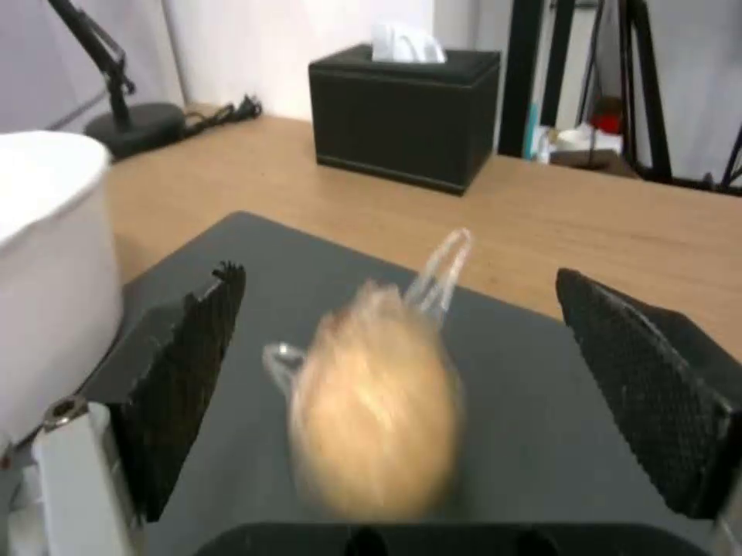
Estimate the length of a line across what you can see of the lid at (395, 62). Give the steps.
Actual size ≈ 20.0 cm
Opposite edges: (320, 58), (488, 69)
Apparent size = √((488 - 320)² + (69 - 58)²) = 168 px
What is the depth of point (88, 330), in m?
0.238
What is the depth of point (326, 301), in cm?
29.2
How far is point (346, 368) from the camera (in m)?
0.167
